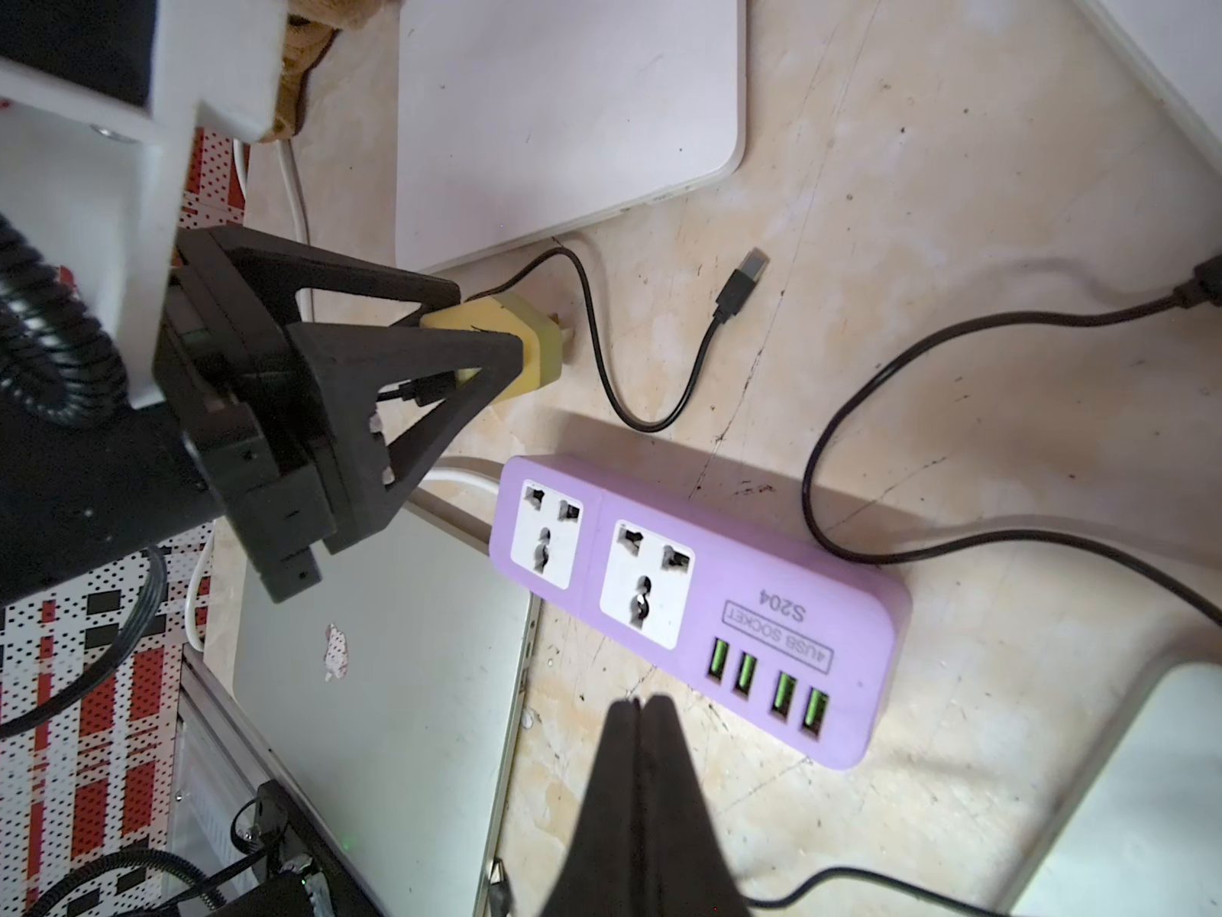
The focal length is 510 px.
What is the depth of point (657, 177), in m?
0.200
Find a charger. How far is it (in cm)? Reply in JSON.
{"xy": [777, 625], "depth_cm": 15.4}
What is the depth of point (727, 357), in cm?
19.8
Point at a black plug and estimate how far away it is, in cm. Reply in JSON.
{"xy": [735, 291], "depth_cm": 19.0}
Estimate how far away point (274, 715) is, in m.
0.377
